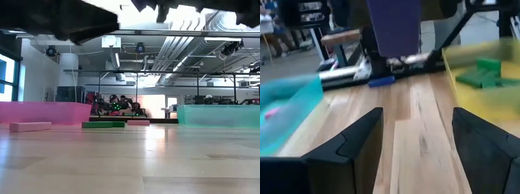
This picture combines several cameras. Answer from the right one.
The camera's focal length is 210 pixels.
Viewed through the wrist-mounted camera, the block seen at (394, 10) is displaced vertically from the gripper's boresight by 2.1 inches up.
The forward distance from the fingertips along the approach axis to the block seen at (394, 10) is 0.4 inches.
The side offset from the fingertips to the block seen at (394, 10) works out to 0.5 inches to the left.
